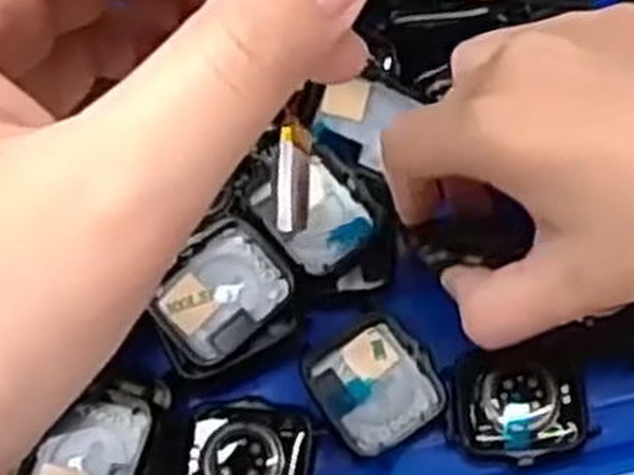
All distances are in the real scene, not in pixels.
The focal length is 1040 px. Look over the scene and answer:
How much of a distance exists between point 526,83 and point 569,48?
0.016 meters

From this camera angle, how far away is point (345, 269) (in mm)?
355

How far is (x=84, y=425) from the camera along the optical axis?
1.061 feet

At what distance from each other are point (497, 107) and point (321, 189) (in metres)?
0.107

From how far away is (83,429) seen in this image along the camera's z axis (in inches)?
12.74

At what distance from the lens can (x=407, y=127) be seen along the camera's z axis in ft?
0.955

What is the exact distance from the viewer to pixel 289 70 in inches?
5.95

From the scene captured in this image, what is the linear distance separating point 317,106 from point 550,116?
12.1 cm

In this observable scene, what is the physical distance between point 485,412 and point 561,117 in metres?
0.111

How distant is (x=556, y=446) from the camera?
0.324m

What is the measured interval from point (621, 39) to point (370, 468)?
0.510ft

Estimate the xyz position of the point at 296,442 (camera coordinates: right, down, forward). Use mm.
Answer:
(-6, 63, 326)

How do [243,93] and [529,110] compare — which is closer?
[243,93]

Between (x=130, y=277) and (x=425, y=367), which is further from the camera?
(x=425, y=367)

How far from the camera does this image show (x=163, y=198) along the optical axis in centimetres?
14.3

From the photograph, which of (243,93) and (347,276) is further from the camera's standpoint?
(347,276)

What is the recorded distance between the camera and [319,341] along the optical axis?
34.6 centimetres

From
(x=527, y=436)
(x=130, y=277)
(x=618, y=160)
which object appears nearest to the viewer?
(x=130, y=277)

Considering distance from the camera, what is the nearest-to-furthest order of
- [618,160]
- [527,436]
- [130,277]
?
[130,277] < [618,160] < [527,436]

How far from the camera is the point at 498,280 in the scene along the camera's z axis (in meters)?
0.293

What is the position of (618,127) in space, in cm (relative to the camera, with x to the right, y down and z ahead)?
(7.6, -2.8, 25.8)

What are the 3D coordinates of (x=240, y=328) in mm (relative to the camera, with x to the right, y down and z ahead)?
(-24, 29, 341)

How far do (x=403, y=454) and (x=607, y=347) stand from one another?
0.250ft
